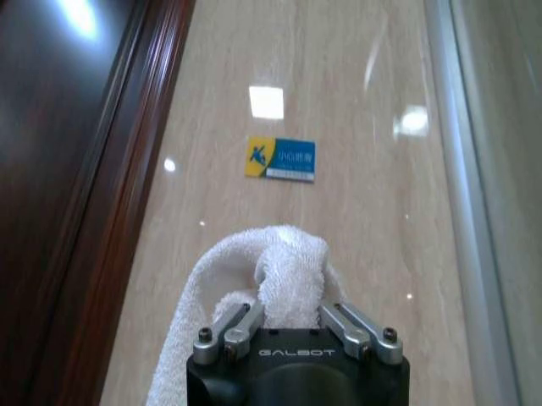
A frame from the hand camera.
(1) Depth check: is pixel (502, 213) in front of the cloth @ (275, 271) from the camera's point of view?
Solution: no
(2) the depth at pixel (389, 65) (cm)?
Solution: ~56cm
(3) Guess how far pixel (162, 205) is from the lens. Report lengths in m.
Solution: ~0.47m
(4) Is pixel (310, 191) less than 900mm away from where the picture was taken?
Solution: yes
